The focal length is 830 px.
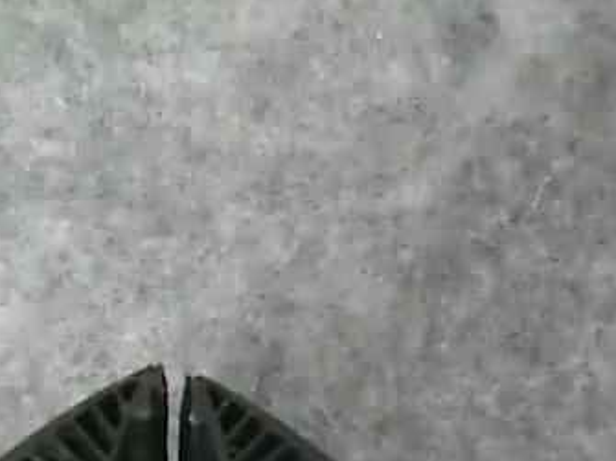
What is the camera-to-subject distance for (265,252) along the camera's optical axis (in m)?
0.14

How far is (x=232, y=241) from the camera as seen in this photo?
0.14 meters

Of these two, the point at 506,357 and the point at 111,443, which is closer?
the point at 111,443

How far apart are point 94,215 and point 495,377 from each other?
0.07 metres

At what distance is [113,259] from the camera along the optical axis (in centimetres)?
14.0

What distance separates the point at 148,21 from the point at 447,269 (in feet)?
0.22

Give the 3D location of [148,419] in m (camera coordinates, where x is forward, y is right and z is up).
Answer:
(0.112, -0.022, -0.026)

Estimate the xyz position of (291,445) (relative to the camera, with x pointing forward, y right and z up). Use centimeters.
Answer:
(11.0, -0.2, -2.9)

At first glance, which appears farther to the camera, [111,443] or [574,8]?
[574,8]

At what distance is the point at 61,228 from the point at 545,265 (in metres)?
0.08

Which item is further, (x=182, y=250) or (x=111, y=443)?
(x=182, y=250)

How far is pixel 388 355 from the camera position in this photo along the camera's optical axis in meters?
0.14

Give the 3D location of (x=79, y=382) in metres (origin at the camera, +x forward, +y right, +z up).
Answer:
(0.136, -0.038, -0.026)

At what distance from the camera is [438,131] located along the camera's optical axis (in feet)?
0.49

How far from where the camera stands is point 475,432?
14.1 centimetres

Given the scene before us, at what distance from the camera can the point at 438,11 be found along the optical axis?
152mm

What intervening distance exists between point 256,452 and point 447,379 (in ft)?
0.14

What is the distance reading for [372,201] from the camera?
0.477ft

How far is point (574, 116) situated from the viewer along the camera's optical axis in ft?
0.49

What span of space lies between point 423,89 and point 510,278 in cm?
3.6

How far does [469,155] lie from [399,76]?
0.02 m
